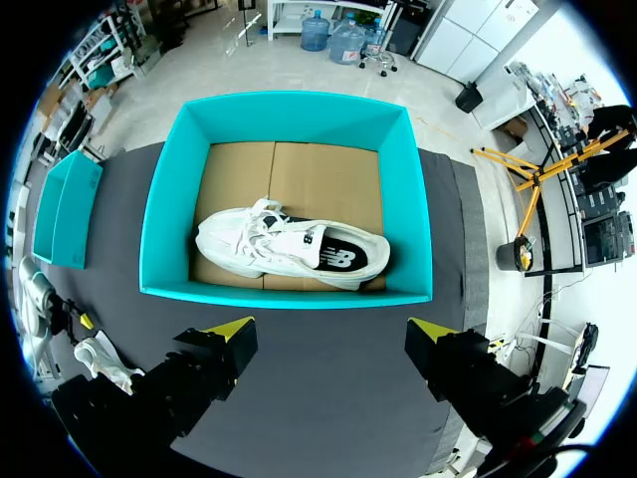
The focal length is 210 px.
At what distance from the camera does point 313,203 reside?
364mm

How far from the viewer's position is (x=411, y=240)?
0.916 ft

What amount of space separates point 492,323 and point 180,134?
2030 mm

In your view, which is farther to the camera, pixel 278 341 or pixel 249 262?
pixel 278 341

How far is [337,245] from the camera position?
31.5 centimetres

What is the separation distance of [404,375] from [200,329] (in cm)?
40.3

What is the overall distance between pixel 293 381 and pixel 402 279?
0.26 m

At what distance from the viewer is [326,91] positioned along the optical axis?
1.34 meters

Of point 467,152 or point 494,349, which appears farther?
point 467,152

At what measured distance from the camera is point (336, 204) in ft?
1.22

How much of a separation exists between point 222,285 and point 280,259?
0.508 ft

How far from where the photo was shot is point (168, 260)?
0.24m

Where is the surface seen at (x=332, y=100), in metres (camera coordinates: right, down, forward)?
(0.001, -0.222, 0.265)

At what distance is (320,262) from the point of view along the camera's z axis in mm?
304

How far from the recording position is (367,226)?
0.37 m

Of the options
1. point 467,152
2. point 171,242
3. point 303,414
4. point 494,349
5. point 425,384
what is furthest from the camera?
point 467,152

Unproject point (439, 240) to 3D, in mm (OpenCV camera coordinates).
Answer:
(225, -10, 401)

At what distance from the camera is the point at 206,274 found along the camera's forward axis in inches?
12.36

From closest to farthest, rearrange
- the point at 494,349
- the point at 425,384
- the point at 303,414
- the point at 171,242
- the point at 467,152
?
the point at 171,242 → the point at 303,414 → the point at 425,384 → the point at 494,349 → the point at 467,152

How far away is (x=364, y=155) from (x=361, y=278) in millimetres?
259

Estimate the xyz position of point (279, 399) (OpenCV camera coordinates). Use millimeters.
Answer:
(-100, 289, 304)

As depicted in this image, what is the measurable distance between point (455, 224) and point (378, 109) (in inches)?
11.79
